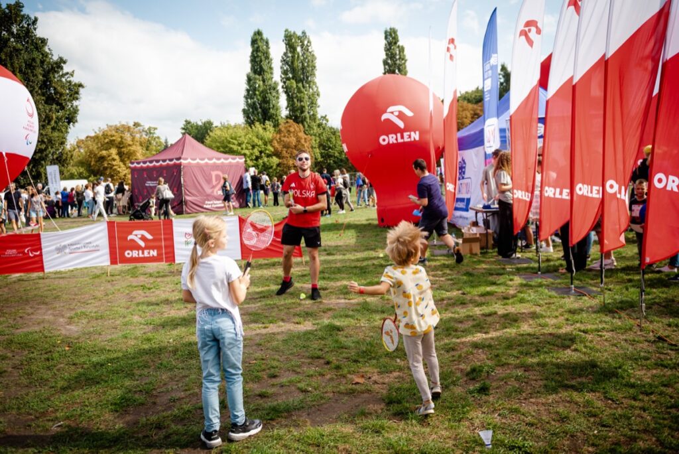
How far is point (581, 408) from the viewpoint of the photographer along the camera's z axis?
3.42 m

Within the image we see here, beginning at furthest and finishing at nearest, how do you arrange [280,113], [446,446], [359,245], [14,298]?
[280,113] → [359,245] → [14,298] → [446,446]

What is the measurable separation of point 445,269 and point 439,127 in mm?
5521

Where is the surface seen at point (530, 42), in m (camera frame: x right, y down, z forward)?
(3.22, -3.10, 7.24)

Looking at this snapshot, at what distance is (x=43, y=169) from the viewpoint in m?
35.5

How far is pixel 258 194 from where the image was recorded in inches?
1011

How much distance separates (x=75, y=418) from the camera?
3770 mm

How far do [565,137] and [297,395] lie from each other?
5337 millimetres

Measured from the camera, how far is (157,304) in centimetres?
729

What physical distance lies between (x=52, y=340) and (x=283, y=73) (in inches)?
1995

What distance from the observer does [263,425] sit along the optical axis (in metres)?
3.50

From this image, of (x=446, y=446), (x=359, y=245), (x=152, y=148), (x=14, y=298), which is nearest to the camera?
(x=446, y=446)

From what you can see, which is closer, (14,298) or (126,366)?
(126,366)

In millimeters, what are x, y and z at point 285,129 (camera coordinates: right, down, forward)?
(-6026, -10832, 47938)

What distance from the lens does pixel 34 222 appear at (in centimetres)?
2080

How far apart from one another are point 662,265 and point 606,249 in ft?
10.4

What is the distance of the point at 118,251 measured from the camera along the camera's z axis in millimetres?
9492

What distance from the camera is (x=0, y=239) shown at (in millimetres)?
9141

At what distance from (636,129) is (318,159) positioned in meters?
50.0

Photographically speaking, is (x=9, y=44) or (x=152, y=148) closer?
(x=9, y=44)

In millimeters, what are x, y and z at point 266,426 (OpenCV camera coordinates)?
(-590, 1620, 3496)

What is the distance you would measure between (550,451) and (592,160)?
4.13m

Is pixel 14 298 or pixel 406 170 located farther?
pixel 406 170
